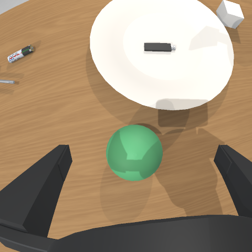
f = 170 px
What's the camera's distance to the plug at column 158, row 47? I need it in millimeters.
=> about 241mm
What's the camera's distance to the point at column 3, row 112? I need it in millimeters.
=> about 249mm
What's the camera's distance to the block at column 230, row 14? I need it in millimeters.
=> about 218mm
What's the camera's distance to the battery at column 20, row 53? I need it in millimeters.
=> about 245mm
What's the camera's distance to the ball at column 134, row 152? I need it in millimeters.
=> about 171mm
What's the camera's distance to the plate at column 162, row 70? I need it in millimeters.
=> about 243mm
does the camera sit more than 490mm from the point at column 67, row 142
Return a boolean.
=> false
What's the distance to the point at column 251, row 76 from the camera position? I need it in millimeters.
=> about 243mm
